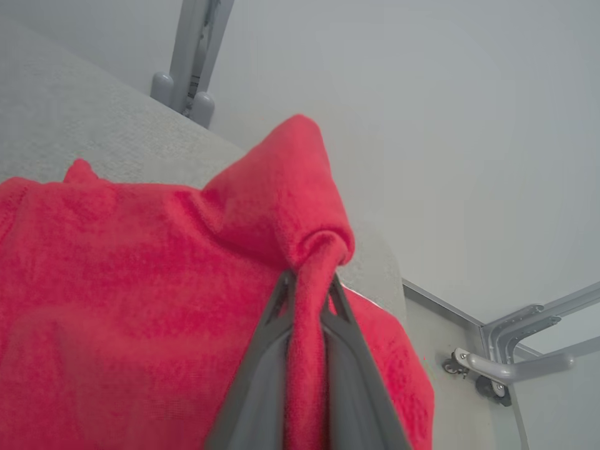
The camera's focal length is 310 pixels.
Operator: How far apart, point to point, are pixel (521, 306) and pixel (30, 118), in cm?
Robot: approximately 97.4 centimeters
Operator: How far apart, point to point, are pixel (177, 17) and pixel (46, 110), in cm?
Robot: approximately 32.8 centimeters
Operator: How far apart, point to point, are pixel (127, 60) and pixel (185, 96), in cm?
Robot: approximately 10.7 centimeters
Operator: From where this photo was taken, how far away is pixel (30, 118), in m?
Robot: approximately 0.254 meters
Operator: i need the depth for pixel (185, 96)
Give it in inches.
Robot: approximately 23.1 inches
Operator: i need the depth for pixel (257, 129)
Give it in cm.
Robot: approximately 60.1 centimeters
